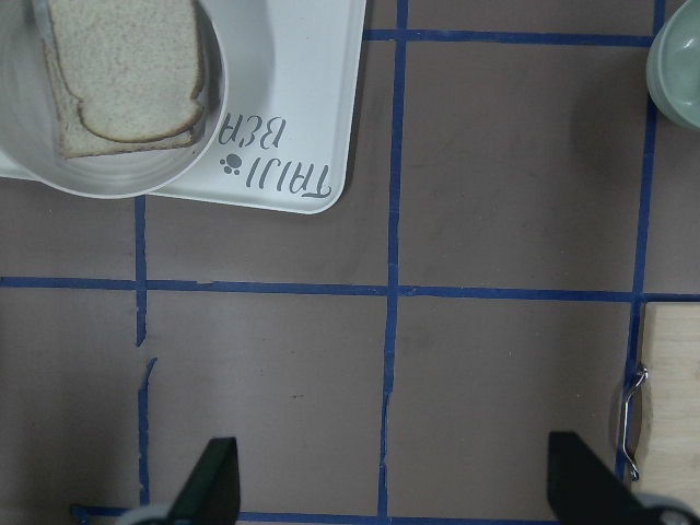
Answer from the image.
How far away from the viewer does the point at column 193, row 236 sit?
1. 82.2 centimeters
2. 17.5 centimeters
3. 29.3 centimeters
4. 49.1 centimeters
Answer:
4
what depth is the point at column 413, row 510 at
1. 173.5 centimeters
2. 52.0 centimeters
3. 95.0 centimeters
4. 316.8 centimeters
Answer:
2
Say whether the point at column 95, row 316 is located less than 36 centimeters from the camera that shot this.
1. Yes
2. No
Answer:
2
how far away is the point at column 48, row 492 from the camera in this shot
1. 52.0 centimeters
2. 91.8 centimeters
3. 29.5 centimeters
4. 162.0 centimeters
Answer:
1
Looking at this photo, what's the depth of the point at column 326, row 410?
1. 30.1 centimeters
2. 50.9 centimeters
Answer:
2
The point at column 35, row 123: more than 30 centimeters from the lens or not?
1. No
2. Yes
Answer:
2
